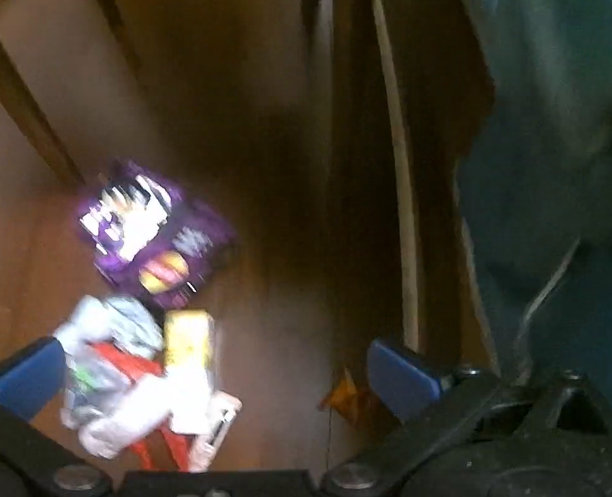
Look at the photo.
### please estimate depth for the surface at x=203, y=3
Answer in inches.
28.6

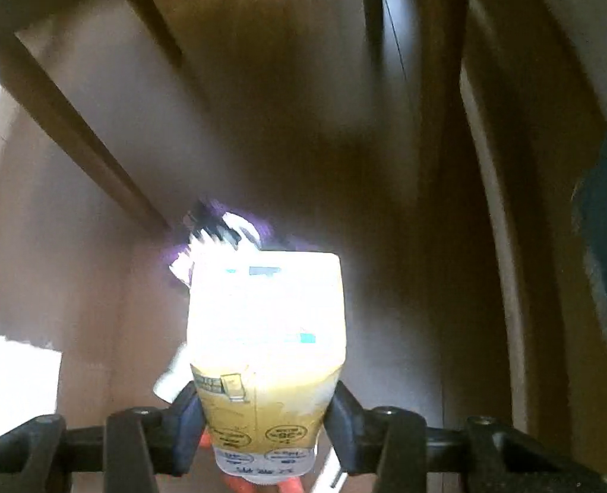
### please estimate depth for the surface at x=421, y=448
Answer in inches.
3.0

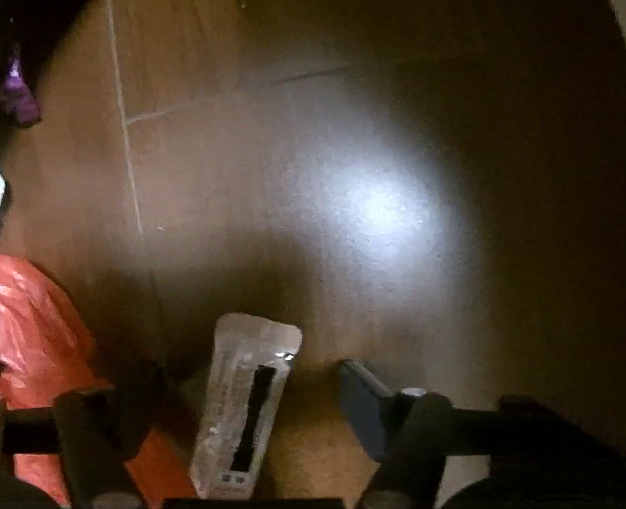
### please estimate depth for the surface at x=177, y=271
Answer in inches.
6.3

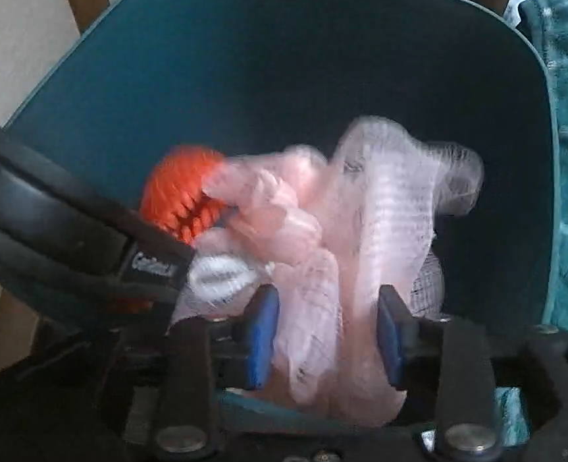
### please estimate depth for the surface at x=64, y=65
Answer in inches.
7.7

